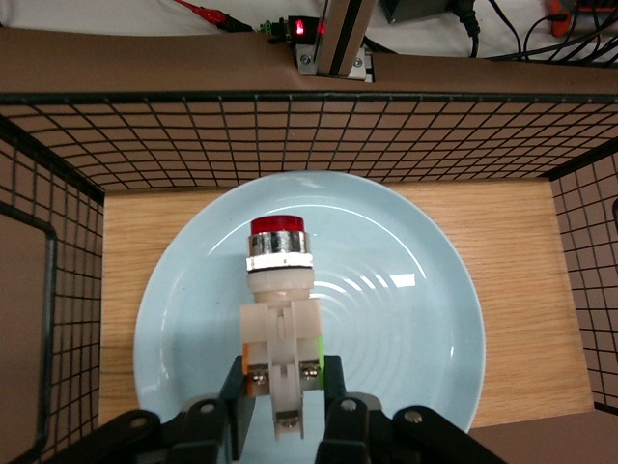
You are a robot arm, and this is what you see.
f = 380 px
[INFO] the surface at 588,397 to the surface at 429,127 straight line: 203 millimetres.
[INFO] the surface at 89,257 observed depth: 208 millimetres.
[INFO] farther from viewpoint the surface at 429,127 vs the surface at 477,190: The surface at 477,190.
[INFO] 3D distance between the surface at 89,257 and the surface at 67,239: 27 millimetres.
[INFO] point-to-point distance the surface at 477,190–the surface at 272,199: 137 millimetres.
[INFO] the surface at 588,397 z-depth: 233 millimetres.
[INFO] the surface at 272,199 camera distance: 213 millimetres.
[INFO] which farther the surface at 555,341 vs the surface at 67,239: The surface at 555,341.
